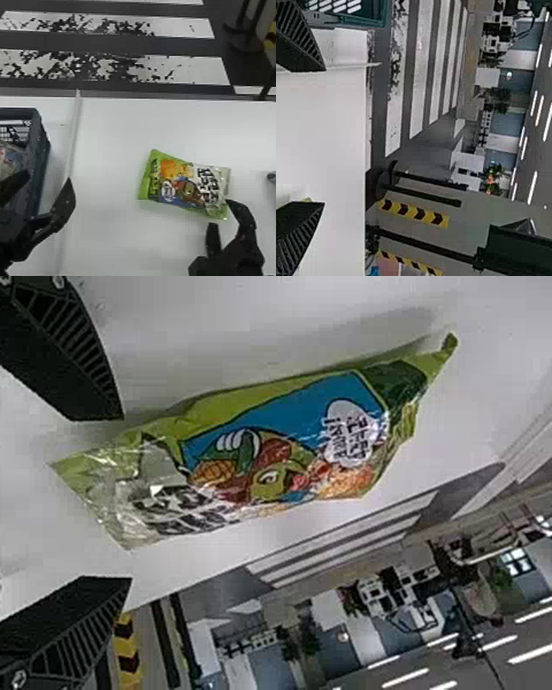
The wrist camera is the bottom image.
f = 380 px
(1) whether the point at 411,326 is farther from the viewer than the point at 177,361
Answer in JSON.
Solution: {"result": true}
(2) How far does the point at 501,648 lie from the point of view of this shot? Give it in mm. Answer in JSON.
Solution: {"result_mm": 8803}
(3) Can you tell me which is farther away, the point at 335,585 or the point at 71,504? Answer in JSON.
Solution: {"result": "point at 335,585"}
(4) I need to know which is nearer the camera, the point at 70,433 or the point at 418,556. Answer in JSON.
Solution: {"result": "point at 70,433"}
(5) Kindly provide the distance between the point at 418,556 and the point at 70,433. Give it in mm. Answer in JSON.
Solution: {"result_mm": 6843}
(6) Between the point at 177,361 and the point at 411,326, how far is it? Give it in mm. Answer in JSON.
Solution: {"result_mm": 146}
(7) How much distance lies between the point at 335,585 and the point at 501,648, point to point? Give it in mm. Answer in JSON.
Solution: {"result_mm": 4631}
